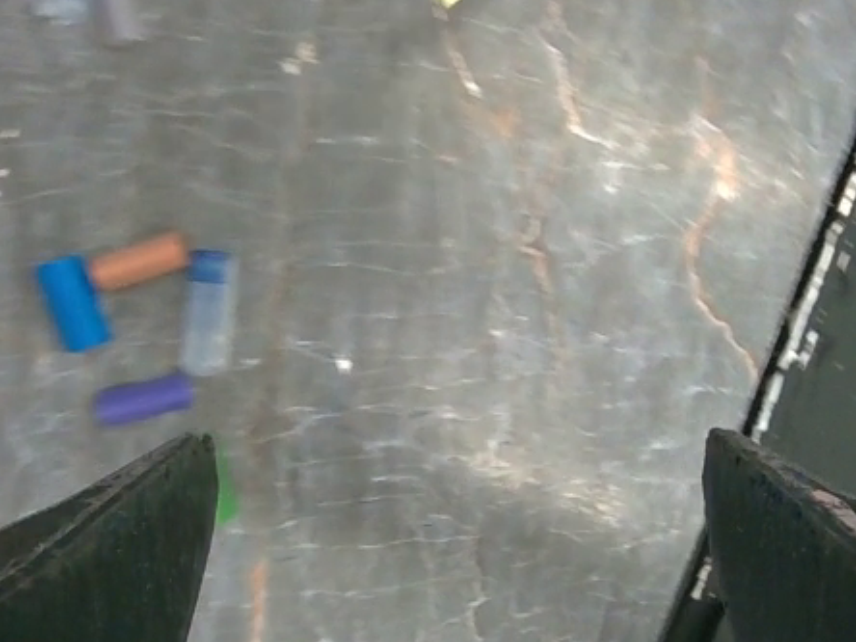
How far do I need to slide sideways to line up with the brown cap located at <128, 267> in mm? Leave out the unit. Count right as positive.
Answer: -111
How far is the brown cap located at <128, 267> beyond where the jaws currently end, along the gripper axis in mm? Leave out the unit.
Answer: 119
